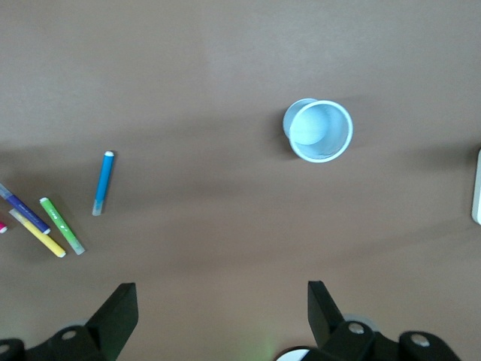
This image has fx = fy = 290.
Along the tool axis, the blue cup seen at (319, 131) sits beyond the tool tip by 356mm.
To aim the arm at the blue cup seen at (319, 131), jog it 148mm to the right and 106mm up.
